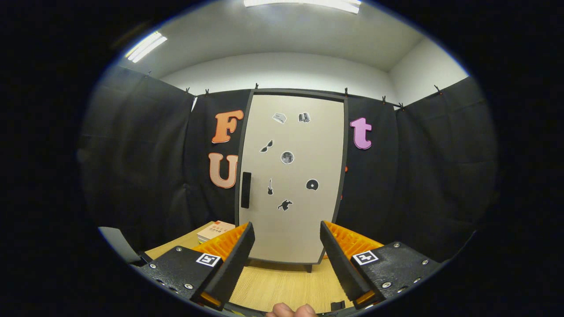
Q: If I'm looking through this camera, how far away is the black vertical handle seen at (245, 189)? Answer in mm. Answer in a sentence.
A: The black vertical handle seen at (245, 189) sits 392 mm from the camera.
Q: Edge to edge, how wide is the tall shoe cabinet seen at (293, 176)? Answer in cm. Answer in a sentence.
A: The estimated width of the tall shoe cabinet seen at (293, 176) is 30.6 cm.
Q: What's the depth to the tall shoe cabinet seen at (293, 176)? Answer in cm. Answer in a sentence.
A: Measured from the camera, the tall shoe cabinet seen at (293, 176) is 38.7 cm away.
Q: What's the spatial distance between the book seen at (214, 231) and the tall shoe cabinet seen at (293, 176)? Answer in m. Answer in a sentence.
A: The distance of the book seen at (214, 231) from the tall shoe cabinet seen at (293, 176) is about 0.644 m.
